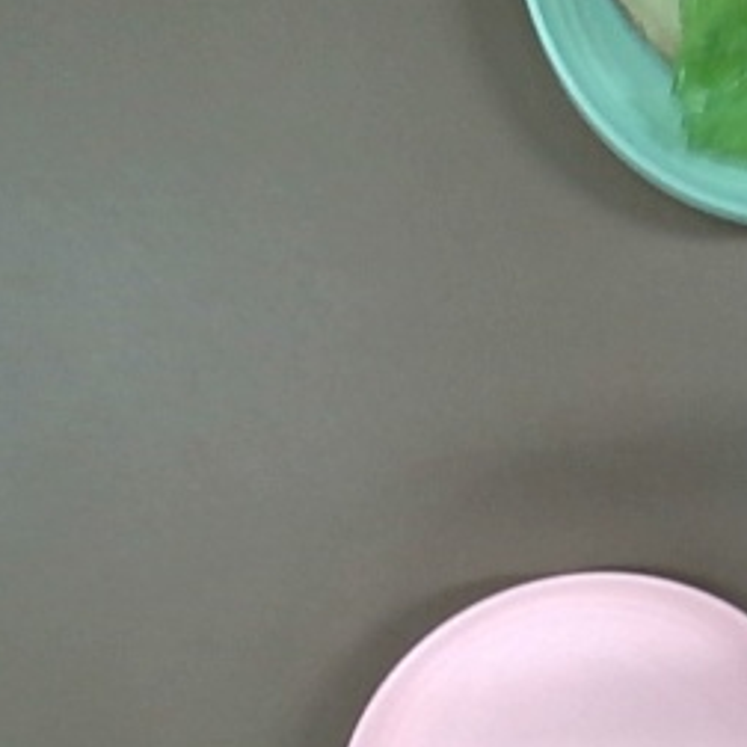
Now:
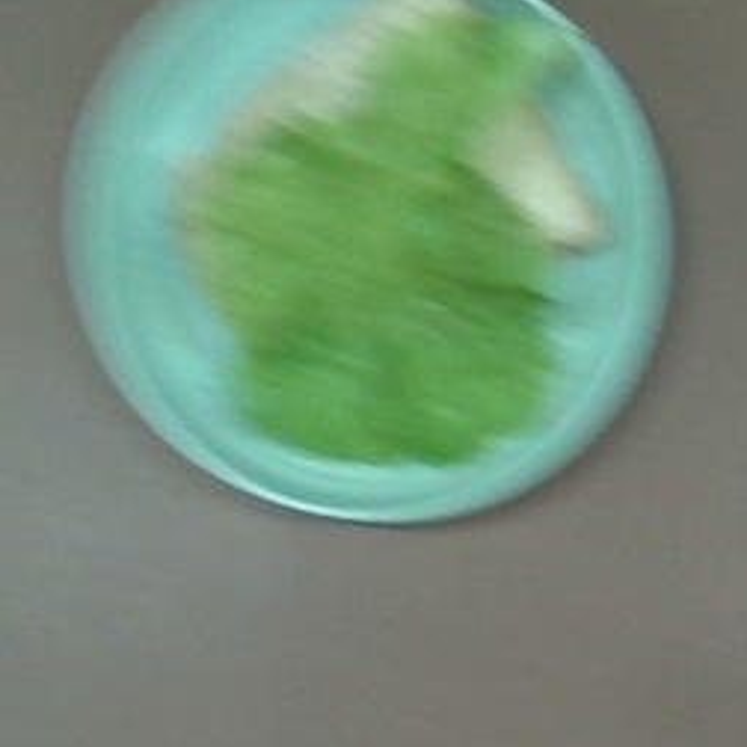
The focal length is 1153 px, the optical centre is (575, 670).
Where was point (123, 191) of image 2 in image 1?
out of view
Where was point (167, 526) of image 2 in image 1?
[590, 259]
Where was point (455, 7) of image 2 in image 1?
out of view
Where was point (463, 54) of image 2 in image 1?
out of view
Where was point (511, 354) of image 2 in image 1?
out of view
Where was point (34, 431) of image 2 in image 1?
[443, 173]
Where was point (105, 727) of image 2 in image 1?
[552, 476]
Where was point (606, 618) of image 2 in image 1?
out of view
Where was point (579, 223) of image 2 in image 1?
out of view
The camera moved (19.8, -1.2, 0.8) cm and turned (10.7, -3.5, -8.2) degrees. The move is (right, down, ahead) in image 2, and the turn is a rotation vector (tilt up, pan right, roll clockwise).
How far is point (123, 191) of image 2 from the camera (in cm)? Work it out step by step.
Same point in image 1: out of view, so can't triangulate
Depth ~ 40.0 cm
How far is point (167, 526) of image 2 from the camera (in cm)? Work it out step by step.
Same point in image 1: (590, 259)
Lens distortion: small
Without the rotation = (590, 259) rotated by (-10.7, 3.5, 8.2) degrees = (699, 498)
Shift in x = 699 - 167 = 532 px
Pixels from centre = 699 - 575 = 124 px
Depth = (focal length * move right - pixels from centre * move ahead) / shift = (1153 * 19.8 - 124 * 0.8) / 532 = (22829.4 - 99.2) / 532 = 22730.2 / 532 = 42.7 cm
